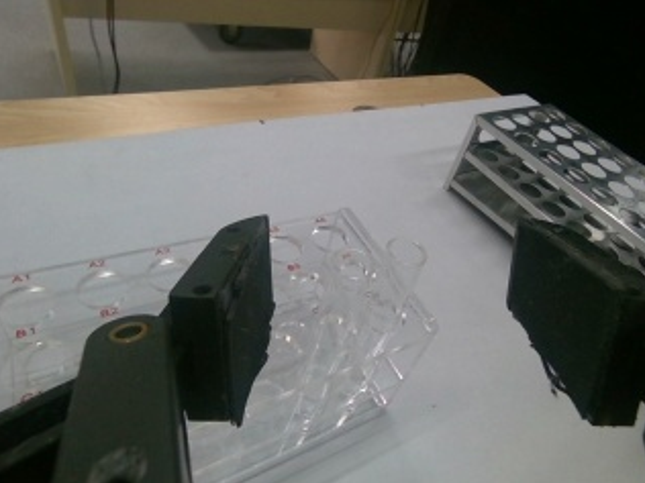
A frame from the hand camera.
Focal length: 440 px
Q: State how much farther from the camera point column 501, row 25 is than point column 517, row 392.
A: 0.959 meters
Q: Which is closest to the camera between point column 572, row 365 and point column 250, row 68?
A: Point column 572, row 365
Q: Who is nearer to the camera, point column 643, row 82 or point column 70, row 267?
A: Point column 70, row 267
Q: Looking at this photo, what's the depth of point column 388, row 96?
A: 0.548 meters
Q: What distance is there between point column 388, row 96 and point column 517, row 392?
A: 0.402 meters
